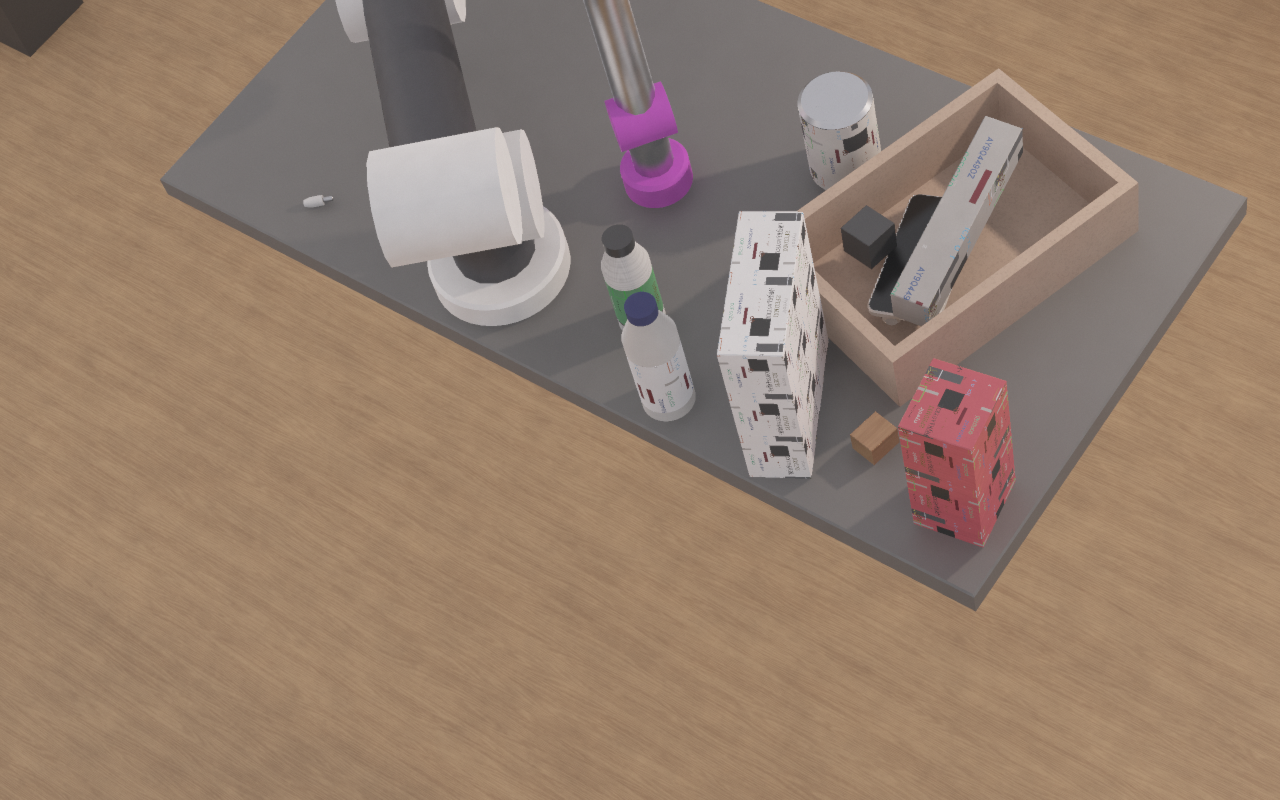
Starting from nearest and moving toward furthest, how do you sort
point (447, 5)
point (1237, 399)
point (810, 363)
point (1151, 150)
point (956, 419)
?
point (956, 419) < point (810, 363) < point (447, 5) < point (1237, 399) < point (1151, 150)

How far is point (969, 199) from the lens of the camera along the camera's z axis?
7.347ft

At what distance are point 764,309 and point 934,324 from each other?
202 millimetres

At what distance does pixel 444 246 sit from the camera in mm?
2113

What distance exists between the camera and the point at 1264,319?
3301mm

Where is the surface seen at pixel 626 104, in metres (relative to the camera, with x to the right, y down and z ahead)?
(-0.013, -0.289, 2.318)

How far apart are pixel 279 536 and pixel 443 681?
36.0 centimetres

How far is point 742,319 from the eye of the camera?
207.1 centimetres

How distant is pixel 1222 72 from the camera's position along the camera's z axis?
355.2cm

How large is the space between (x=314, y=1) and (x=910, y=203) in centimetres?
189.6

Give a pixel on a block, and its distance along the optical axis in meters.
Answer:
[874,438], 2.194 meters

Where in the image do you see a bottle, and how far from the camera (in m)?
(656, 359), 2.190 m

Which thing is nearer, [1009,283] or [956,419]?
[956,419]

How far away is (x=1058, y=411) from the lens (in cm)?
220.4

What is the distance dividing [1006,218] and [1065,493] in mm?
951

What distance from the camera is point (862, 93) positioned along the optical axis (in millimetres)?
2312

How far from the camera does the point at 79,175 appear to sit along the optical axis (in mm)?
3856

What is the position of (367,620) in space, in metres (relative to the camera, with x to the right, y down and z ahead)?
(-0.379, 0.307, 3.294)
